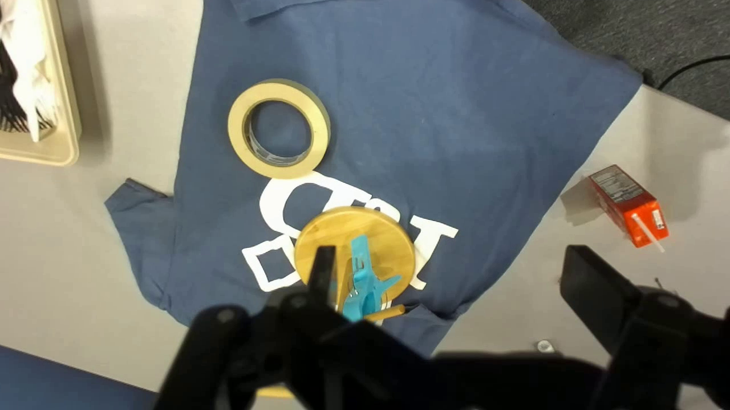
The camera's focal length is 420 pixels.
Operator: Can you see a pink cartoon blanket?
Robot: Nope
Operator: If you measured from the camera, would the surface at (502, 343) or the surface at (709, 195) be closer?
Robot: The surface at (709, 195)
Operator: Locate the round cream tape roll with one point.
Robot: (280, 90)
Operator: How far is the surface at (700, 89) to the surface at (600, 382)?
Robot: About 1393 millimeters
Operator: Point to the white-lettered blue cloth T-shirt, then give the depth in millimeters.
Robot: (399, 126), 478 millimeters
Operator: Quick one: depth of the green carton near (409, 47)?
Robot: Not in this picture
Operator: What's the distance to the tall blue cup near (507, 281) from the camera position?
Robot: Can't see any tall blue cup
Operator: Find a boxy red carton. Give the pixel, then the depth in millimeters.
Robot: (628, 205), 410 millimeters
